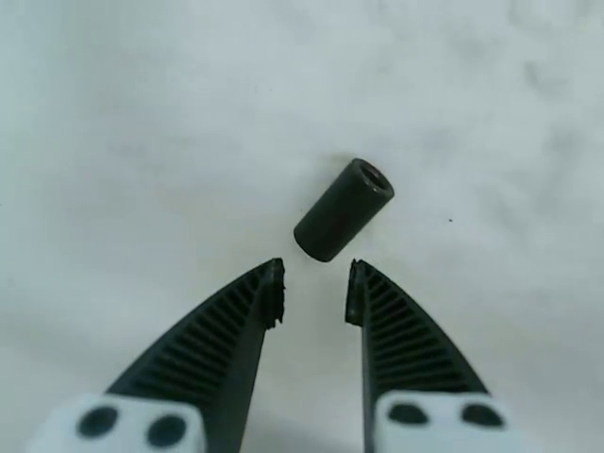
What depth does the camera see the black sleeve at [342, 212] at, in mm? Maybe 151 millimetres.
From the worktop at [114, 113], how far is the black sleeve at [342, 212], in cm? About 10.1 centimetres apart.
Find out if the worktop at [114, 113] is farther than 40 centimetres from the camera nope
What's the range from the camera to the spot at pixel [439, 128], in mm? I'd estimate 139 millimetres.
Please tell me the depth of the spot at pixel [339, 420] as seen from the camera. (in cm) I'd say 19.5 centimetres.
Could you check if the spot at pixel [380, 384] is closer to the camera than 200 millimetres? yep
